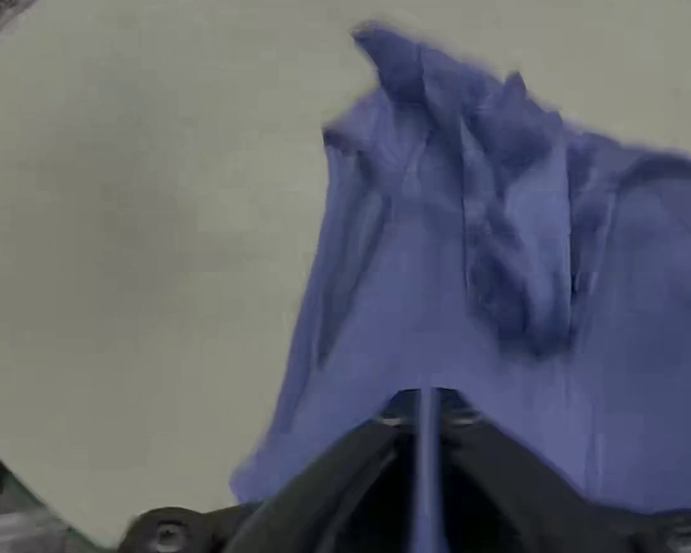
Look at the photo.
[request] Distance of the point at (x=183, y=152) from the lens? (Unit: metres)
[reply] 0.249
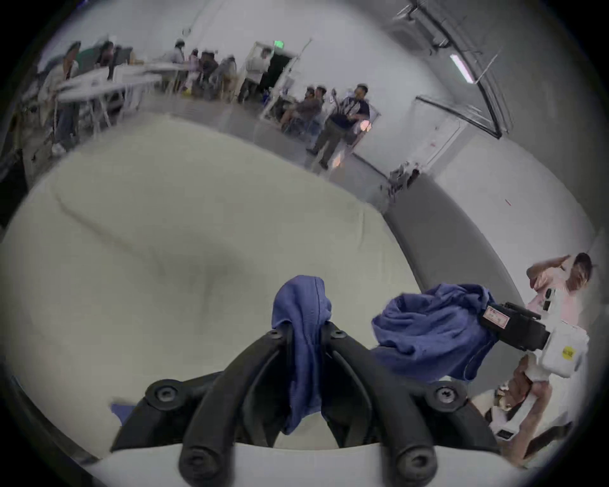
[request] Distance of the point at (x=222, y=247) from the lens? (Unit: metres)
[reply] 0.464
